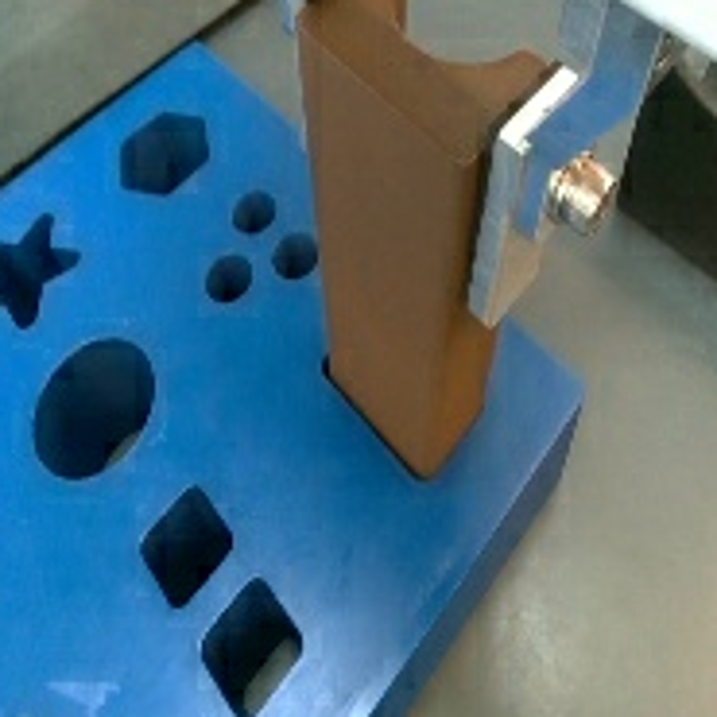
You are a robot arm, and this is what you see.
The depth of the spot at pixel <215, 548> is 22.4 cm.
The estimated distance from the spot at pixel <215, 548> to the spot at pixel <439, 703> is 8.9 cm.
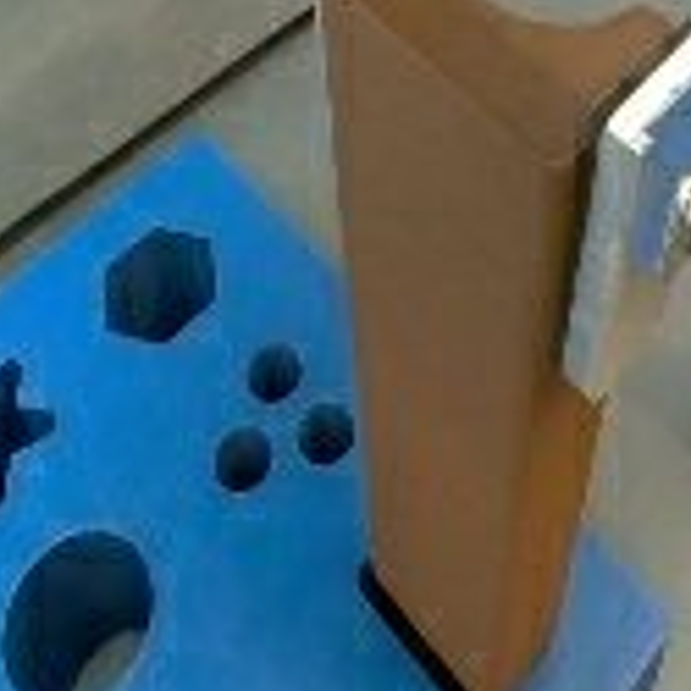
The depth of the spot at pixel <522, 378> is 13.7 cm.
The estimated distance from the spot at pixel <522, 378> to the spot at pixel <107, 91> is 32.6 cm.
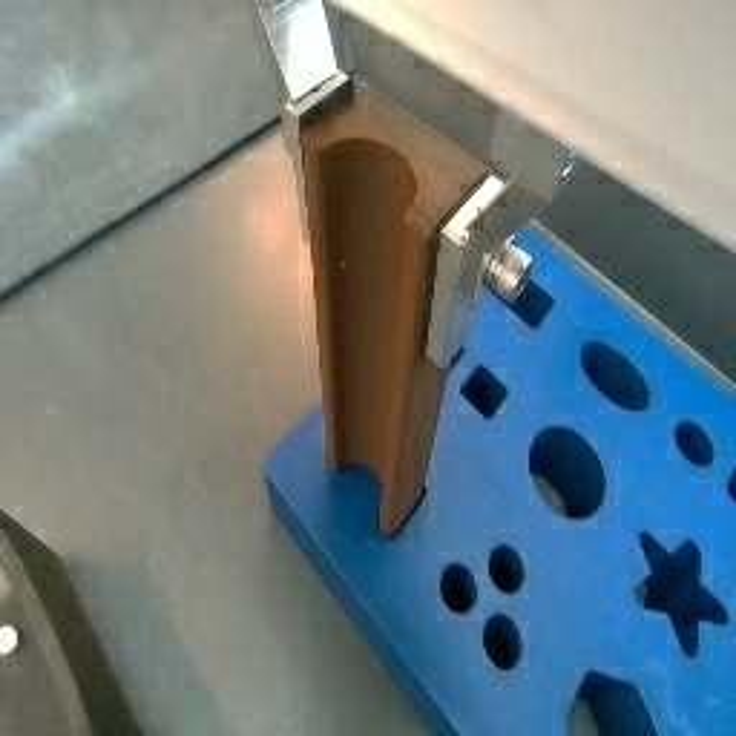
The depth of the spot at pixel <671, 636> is 21.3 cm.
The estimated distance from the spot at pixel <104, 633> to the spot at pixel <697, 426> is 35.4 cm.
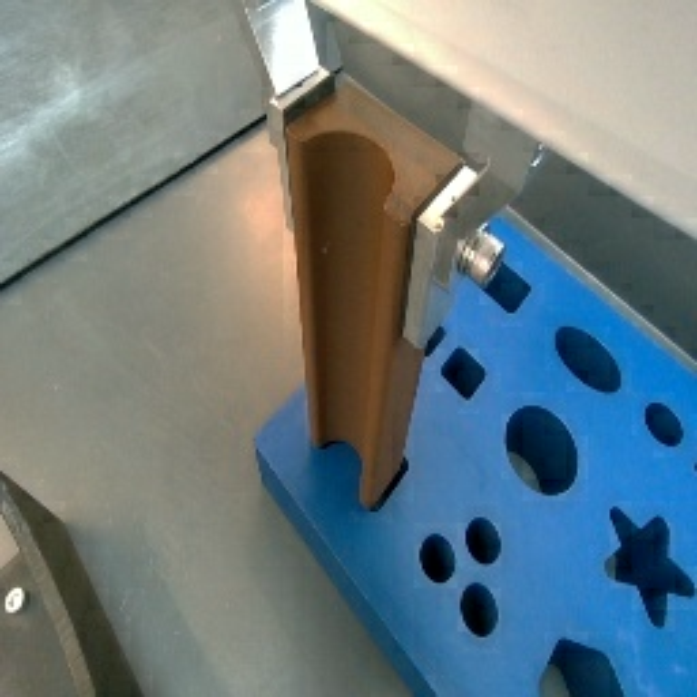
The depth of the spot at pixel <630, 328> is 28.8 cm.
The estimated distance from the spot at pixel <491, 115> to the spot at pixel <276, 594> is 23.3 cm.
